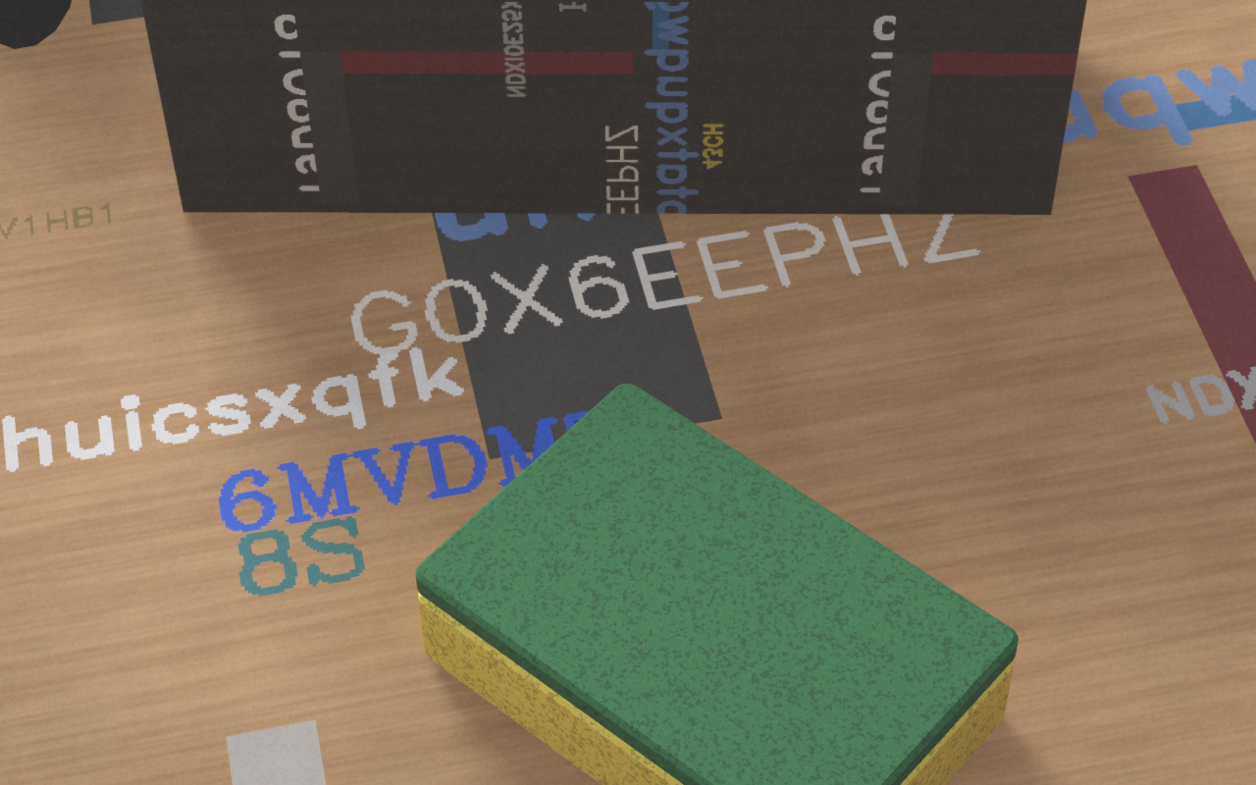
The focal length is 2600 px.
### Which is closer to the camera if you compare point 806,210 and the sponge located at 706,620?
The sponge located at 706,620.

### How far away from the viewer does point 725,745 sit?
455 millimetres.

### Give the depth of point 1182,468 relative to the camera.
529 millimetres.

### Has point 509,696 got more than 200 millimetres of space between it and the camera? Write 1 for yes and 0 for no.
1

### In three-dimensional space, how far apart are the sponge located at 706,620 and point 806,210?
132 millimetres.

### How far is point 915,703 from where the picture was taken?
460 millimetres.

